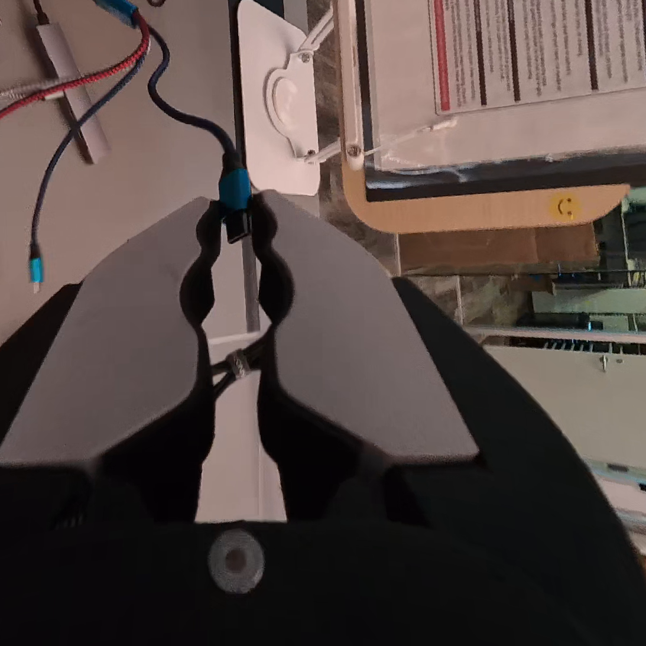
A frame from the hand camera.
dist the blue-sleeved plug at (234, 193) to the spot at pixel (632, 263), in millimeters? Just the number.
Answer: 5784
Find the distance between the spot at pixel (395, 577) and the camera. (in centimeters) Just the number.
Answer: 5.7
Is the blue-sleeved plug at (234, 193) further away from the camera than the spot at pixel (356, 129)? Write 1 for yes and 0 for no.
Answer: 0
